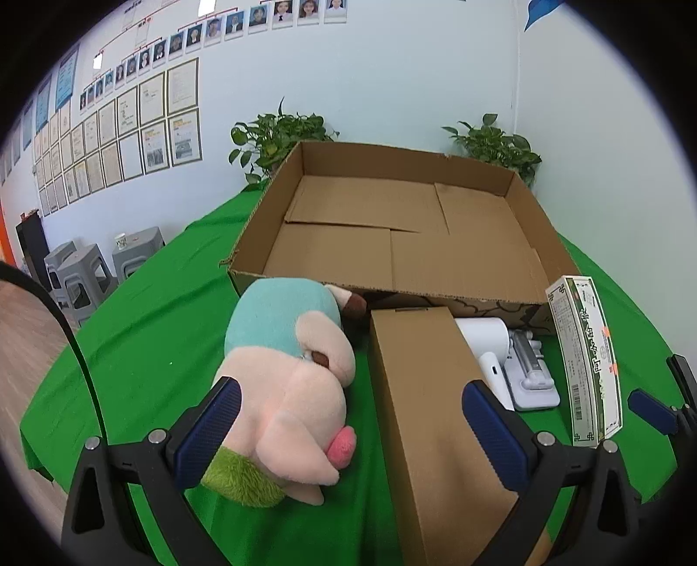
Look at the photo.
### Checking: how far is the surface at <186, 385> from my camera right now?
around 22.7 centimeters

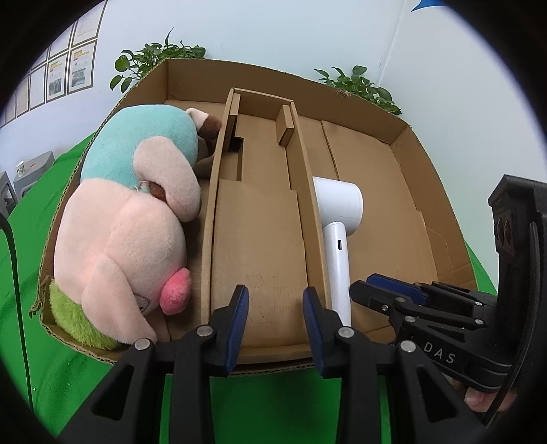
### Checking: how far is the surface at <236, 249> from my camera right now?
around 14.3 centimeters

